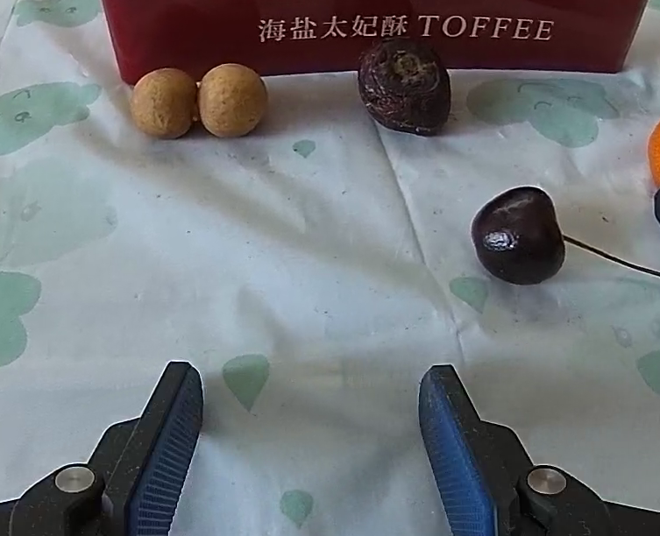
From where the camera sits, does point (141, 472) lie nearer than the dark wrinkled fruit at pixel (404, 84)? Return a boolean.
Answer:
true
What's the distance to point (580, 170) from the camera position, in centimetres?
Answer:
17.9 cm, roughly.
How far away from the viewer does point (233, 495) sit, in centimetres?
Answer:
Depth: 11.3 cm.
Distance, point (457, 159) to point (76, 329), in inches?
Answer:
Roughly 5.2 in.
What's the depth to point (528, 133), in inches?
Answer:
7.4 in from the camera.
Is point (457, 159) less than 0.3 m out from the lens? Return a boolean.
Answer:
true
